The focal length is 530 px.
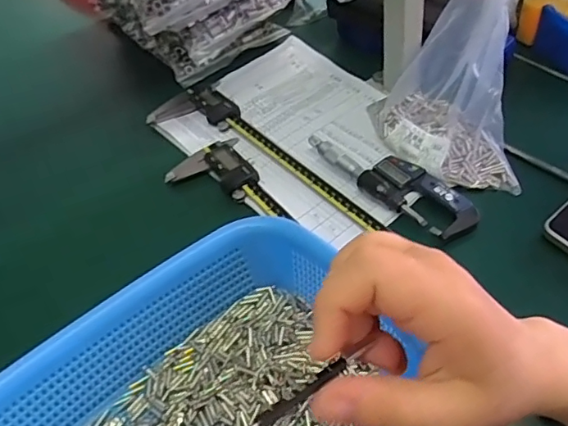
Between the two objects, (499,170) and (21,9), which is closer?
(499,170)

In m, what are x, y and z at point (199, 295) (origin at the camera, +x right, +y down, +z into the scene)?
(-0.062, 0.064, 0.434)

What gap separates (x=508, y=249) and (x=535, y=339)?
24.3 cm

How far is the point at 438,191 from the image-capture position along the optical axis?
48.0cm

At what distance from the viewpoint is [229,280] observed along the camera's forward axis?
0.439m

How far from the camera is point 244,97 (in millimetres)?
623

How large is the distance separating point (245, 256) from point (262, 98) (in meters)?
0.253

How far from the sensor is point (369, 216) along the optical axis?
0.486 meters

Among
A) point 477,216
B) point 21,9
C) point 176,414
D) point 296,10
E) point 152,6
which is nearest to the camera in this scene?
point 176,414

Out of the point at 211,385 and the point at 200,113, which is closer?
the point at 211,385

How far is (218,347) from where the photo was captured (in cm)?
42.5

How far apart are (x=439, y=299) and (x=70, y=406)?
309 millimetres

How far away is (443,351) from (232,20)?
541 millimetres

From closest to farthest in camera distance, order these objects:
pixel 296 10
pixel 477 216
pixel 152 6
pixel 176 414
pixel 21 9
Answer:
pixel 176 414, pixel 477 216, pixel 152 6, pixel 296 10, pixel 21 9

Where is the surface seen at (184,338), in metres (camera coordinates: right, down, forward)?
(-0.073, 0.096, 0.433)

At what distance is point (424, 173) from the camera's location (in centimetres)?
49.7

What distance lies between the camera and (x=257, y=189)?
52.9cm

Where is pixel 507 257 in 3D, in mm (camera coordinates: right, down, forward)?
(200, 40, 451)

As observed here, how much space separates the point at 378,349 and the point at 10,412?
273mm

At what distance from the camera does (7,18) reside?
0.897m

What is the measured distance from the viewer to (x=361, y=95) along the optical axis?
60.1 centimetres

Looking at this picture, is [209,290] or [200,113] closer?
[209,290]

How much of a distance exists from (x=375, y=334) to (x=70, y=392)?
268mm
